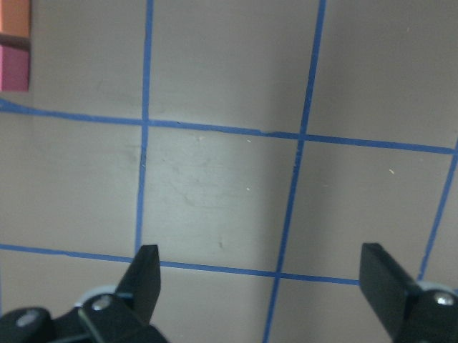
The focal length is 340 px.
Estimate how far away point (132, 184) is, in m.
0.53
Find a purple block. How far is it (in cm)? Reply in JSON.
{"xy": [13, 58], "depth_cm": 45.6}
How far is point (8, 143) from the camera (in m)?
0.52
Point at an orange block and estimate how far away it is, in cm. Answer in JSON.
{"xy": [19, 21], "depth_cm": 45.9}
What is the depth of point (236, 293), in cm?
57.9
